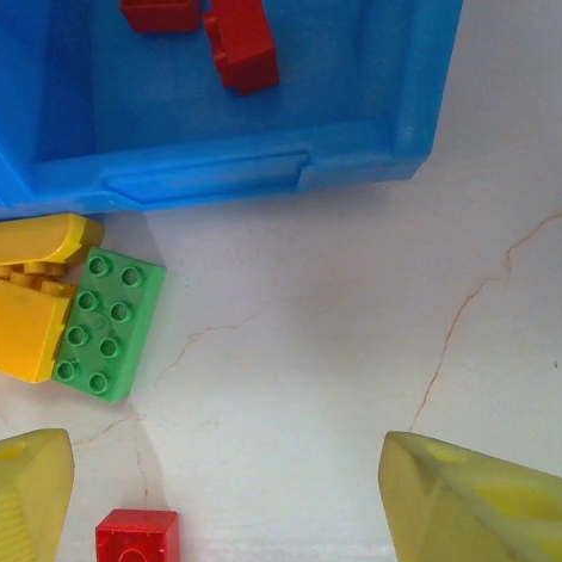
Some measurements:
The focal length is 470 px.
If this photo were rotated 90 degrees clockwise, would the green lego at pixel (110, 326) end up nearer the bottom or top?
top
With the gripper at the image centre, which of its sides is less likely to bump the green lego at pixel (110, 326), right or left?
right
